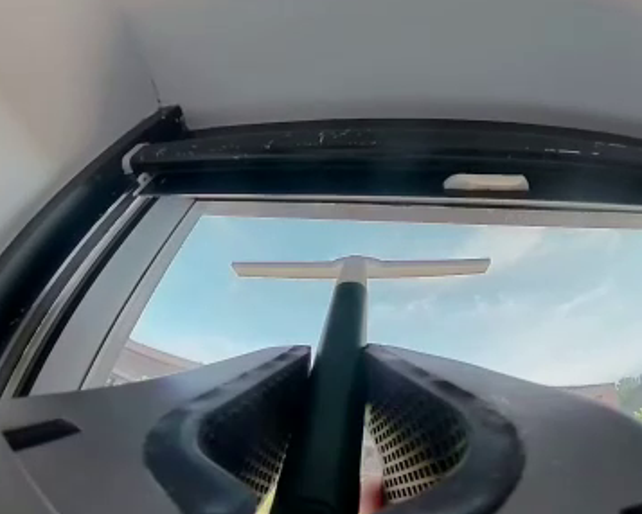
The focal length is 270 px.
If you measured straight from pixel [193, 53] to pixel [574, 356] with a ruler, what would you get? 0.610 meters
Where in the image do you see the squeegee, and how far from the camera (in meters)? [340, 319], 0.128 meters
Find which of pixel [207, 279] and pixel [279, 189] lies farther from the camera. pixel [207, 279]
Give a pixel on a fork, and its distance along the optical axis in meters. not visible
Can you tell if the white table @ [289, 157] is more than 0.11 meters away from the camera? white table not visible
